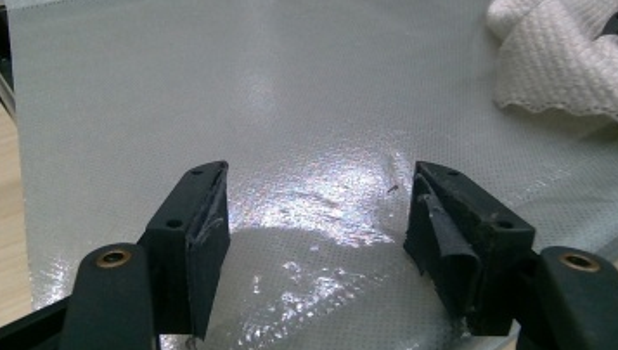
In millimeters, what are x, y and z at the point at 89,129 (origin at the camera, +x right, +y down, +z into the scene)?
(-90, -19, 148)

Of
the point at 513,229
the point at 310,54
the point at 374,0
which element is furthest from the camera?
the point at 374,0

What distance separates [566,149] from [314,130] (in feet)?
0.340

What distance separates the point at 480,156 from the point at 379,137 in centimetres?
4.1

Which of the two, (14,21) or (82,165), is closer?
(82,165)

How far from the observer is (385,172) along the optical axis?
0.147 metres

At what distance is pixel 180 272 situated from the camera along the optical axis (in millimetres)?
68

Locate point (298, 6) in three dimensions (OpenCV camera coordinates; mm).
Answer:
(-7, -104, 231)

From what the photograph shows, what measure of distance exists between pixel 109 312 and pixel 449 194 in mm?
69

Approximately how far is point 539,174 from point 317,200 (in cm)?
8.5

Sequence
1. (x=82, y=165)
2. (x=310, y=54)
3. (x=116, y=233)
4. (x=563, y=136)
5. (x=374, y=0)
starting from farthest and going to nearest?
(x=374, y=0) → (x=310, y=54) → (x=563, y=136) → (x=82, y=165) → (x=116, y=233)

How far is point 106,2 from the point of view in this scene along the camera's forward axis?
0.214 meters

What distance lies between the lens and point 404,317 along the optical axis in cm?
9.3

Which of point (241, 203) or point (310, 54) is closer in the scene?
point (241, 203)

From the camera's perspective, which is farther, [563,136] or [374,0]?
[374,0]

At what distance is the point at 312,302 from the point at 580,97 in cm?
14.1

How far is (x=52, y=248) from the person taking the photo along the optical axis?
101mm

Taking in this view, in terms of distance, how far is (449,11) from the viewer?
0.790ft

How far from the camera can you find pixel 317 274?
10.0 cm

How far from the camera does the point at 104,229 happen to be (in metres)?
0.105

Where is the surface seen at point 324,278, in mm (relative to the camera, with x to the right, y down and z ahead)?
(4, 27, 100)

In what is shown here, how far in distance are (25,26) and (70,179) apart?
129 mm

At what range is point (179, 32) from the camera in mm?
202
